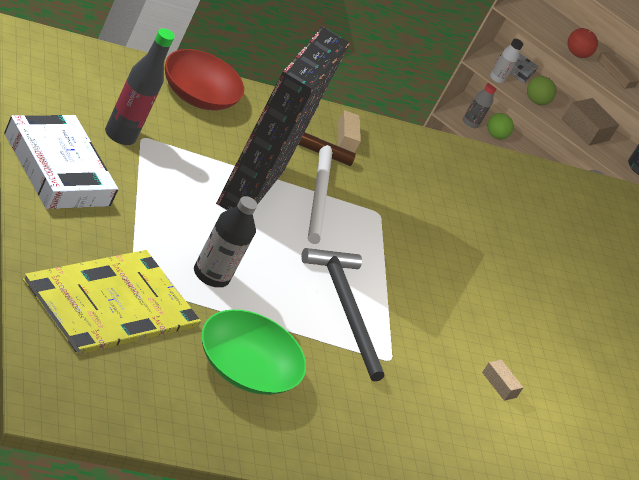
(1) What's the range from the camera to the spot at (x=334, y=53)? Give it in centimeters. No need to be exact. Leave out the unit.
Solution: 351
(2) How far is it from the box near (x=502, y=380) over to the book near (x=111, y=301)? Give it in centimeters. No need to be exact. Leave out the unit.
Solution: 71
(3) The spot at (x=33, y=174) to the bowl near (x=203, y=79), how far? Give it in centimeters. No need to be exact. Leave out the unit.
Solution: 54
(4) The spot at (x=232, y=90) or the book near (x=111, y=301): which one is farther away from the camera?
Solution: spot at (x=232, y=90)
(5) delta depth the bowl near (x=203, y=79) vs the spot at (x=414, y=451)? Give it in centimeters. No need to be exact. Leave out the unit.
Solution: 53
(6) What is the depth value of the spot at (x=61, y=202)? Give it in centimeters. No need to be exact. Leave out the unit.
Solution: 339
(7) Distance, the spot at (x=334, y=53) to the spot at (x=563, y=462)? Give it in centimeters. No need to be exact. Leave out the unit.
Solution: 80
